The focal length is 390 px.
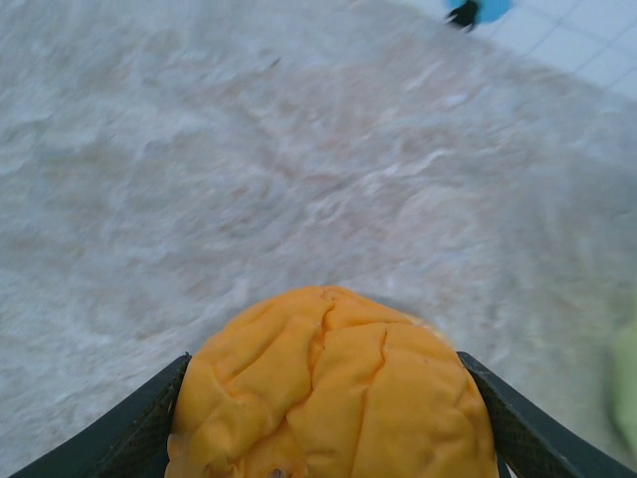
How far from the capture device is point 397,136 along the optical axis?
0.38 meters

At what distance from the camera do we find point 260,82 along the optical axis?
1.159ft

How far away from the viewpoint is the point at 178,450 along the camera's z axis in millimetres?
75

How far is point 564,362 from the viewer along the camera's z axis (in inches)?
13.14

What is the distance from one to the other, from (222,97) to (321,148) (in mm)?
96

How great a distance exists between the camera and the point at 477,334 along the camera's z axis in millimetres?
319

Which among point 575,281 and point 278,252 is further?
point 575,281

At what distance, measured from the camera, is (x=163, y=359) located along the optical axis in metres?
0.25

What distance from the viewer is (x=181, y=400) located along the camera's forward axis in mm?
75

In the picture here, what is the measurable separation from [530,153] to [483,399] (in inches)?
16.73

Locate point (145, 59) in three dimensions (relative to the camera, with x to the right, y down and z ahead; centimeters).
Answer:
(-14.5, -15.3, 32.7)

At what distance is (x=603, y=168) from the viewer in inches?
17.86

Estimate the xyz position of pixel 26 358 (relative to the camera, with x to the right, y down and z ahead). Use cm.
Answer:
(-17.0, 6.9, 22.5)

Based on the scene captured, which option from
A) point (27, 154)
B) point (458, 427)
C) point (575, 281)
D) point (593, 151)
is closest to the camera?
point (458, 427)

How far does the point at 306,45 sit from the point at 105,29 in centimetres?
18.0

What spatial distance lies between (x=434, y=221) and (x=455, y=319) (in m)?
0.09

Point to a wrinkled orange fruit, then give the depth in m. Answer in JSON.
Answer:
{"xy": [329, 387], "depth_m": 0.076}
